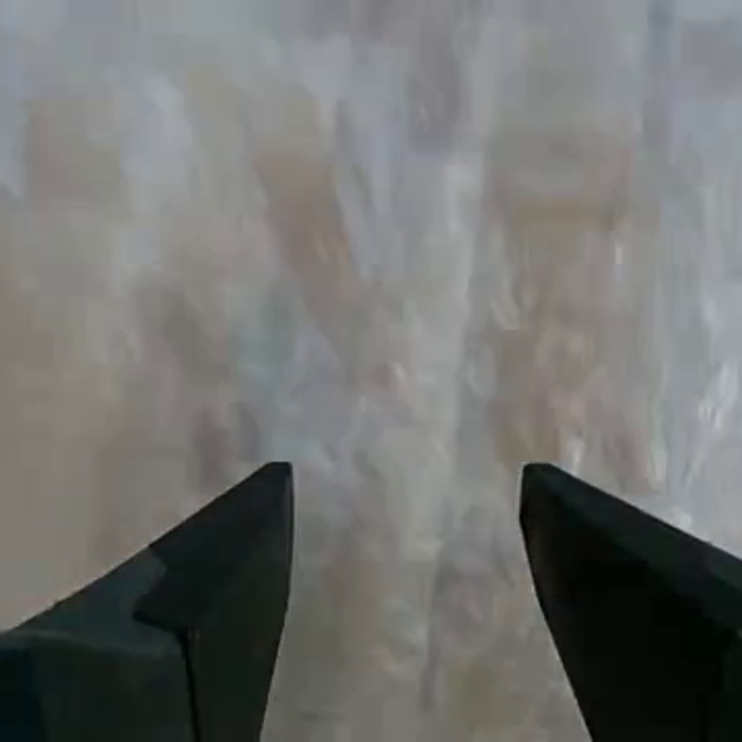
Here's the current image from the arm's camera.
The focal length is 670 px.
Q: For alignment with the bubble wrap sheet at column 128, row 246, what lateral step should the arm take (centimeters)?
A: left 6.7 centimetres
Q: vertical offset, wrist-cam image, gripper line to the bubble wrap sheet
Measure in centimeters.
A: up 2.9 centimetres
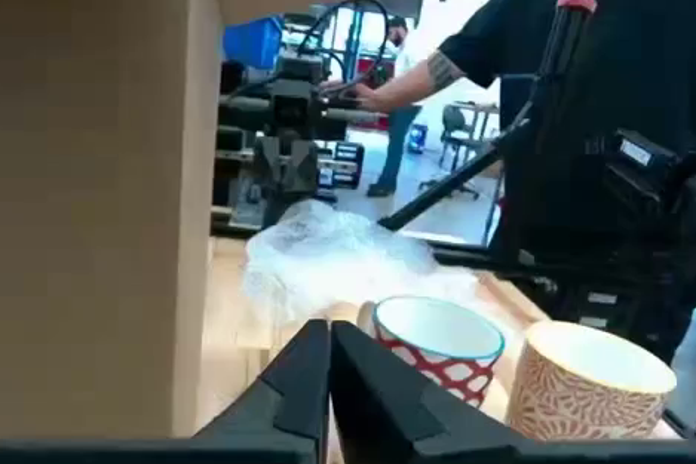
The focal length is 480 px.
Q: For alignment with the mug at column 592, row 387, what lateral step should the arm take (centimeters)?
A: right 15.7 centimetres
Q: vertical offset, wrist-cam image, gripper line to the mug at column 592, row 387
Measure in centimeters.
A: down 10.1 centimetres
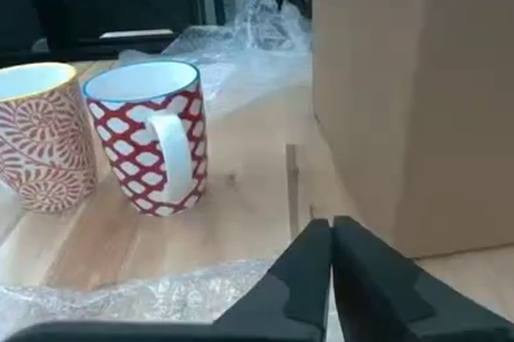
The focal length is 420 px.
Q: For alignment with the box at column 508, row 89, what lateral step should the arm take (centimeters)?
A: right 9.9 centimetres
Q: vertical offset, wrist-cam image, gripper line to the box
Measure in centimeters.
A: up 1.6 centimetres
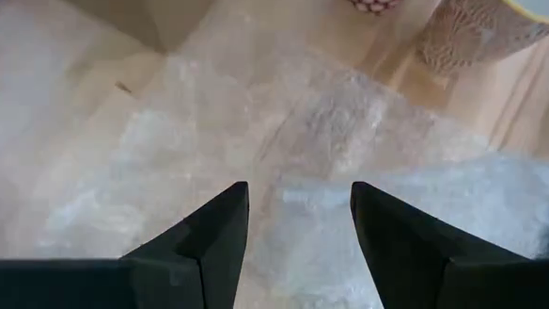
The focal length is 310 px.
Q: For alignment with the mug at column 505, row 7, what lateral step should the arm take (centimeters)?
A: right 15.4 centimetres
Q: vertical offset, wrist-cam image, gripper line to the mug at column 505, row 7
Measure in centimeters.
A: up 7.3 centimetres
